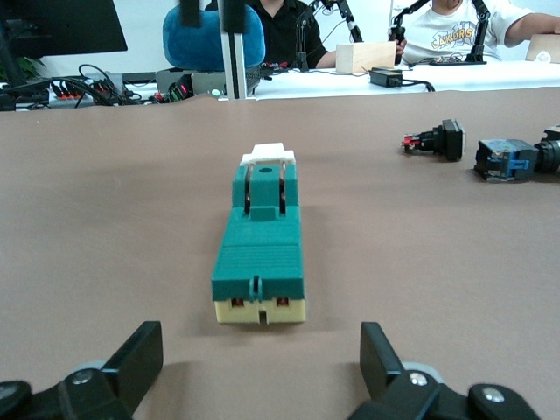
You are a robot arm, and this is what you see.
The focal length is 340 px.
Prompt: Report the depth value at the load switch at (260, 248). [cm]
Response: 17.4 centimetres

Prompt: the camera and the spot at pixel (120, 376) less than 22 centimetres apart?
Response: Yep

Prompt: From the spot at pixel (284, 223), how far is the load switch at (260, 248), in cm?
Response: 2.7 centimetres

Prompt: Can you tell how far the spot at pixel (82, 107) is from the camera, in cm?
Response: 74.8 centimetres

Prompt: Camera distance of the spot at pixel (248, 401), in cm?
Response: 13.3 centimetres

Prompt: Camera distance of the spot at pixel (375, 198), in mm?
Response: 288 millimetres

